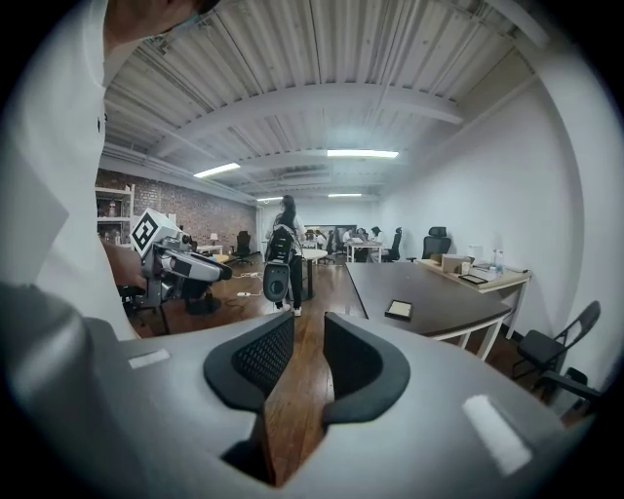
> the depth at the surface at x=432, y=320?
Approximately 0.45 m.
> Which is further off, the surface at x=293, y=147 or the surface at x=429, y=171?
The surface at x=293, y=147 sits farther back.
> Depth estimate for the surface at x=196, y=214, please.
Estimated at 3.08 m.
